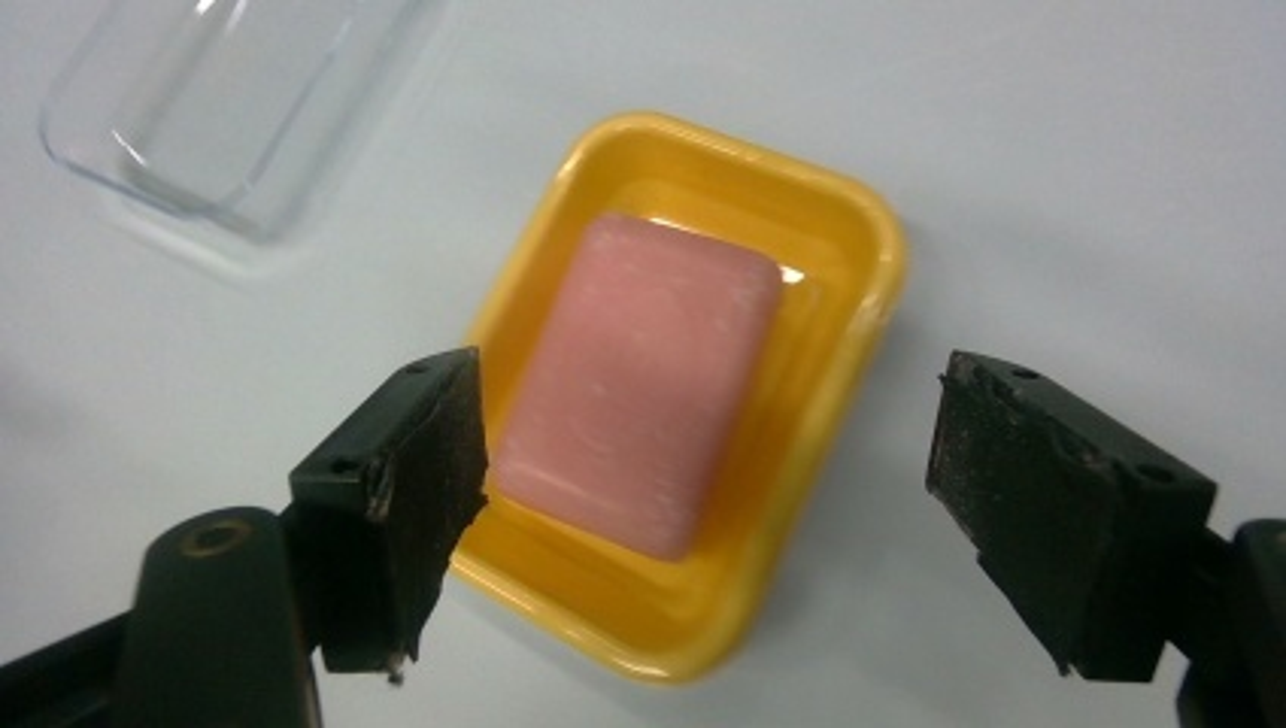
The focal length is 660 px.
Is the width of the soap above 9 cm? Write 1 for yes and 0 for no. 0
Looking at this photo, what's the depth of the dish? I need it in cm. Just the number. 16.1
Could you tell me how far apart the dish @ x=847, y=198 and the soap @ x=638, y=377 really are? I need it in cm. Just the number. 6.8
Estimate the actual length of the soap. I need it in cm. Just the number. 7.5
